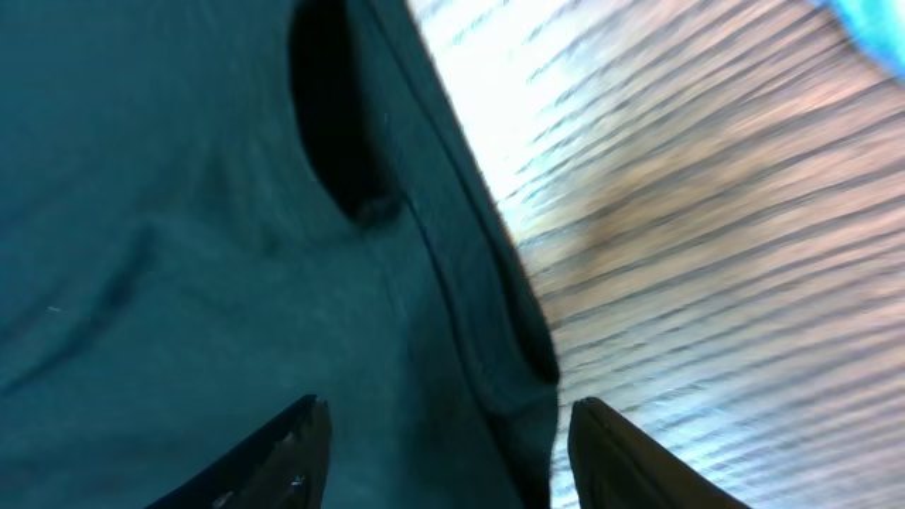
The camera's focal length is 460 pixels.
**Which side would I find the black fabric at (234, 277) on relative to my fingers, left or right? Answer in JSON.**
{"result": "left"}

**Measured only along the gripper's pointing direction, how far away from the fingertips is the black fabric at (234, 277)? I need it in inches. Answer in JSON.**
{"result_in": 2.8}

